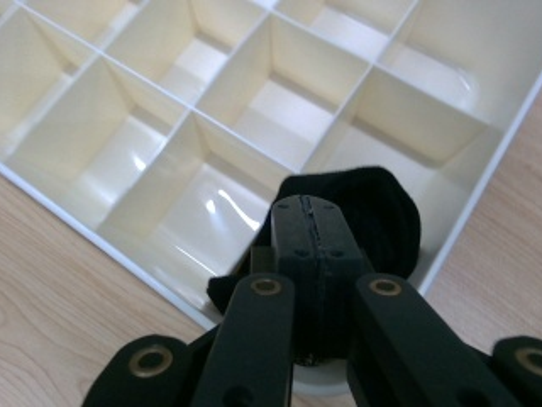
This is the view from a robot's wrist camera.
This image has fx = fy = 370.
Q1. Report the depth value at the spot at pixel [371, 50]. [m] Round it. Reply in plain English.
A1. The camera sees the spot at pixel [371, 50] at a depth of 0.22 m.

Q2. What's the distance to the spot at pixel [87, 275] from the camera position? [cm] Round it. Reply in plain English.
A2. The spot at pixel [87, 275] lies at roughly 20 cm from the camera.

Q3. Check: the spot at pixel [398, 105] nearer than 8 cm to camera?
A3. no

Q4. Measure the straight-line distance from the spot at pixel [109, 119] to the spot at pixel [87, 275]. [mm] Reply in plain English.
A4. Measured in 3D, the distance from the spot at pixel [109, 119] to the spot at pixel [87, 275] is 88 mm.

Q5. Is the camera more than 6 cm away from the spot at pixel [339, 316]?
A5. yes

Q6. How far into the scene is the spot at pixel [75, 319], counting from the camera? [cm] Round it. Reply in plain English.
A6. From the viewpoint of this photo, the spot at pixel [75, 319] is 19 cm away.

